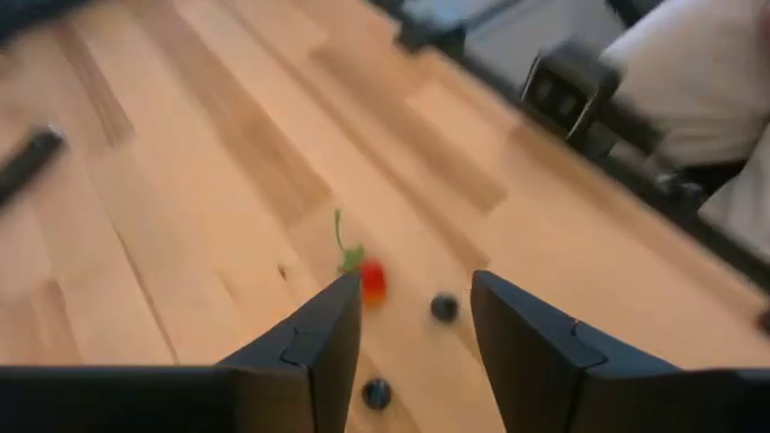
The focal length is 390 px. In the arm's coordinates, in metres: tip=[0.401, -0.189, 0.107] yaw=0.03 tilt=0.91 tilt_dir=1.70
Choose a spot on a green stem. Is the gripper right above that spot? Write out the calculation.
Green stem: at (350, 259)
Where the gripper would land: (437, 368)
Gap right in the image ≈ -0.048 m
Gap up in the image ≈ 0.064 m
Image right, in the arm's axes = (cos(yaw), sin(yaw)) = (cos(0.03), sin(0.03)) = (1.000, 0.030)
Image up, in the arm's axes = (-sin(yaw), cos(yaw)) = (-0.030, 1.000)
Move = gap right × image right + gap up × image up = -0.048 × (1.000, 0.030) + 0.064 × (-0.030, 1.000) = (-0.050, 0.063) m
Target = tip + move = (0.401, -0.189) + (-0.050, 0.063) = (0.351, -0.126) m
Distance to move = √((-0.050)² + 0.063²) = 0.080 m
Lined up (within 0.02 m)? 0.080 ≥ 0.02, so no
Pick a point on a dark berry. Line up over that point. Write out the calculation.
Dark berry: at (444, 308)
Where the gripper would land: (437, 368)
Gap right in the image ≈ 0.006 m
Gap up in the image ≈ 0.030 m
Image right, in the arm's axes = (cos(yaw), sin(yaw)) = (cos(0.03), sin(0.03)) = (1.000, 0.030)
Image up, in the arm's axes = (-sin(yaw), cos(yaw)) = (-0.030, 1.000)
Move = gap right × image right + gap up × image up = 0.006 × (1.000, 0.030) + 0.030 × (-0.030, 1.000) = (0.005, 0.030) m
Target = tip + move = (0.401, -0.189) + (0.005, 0.030) = (0.406, -0.159) m
Distance to move = √(0.005² + 0.030²) = 0.030 m
Lined up before moving (within 0.02 m)? 0.030 ≥ 0.02, so no
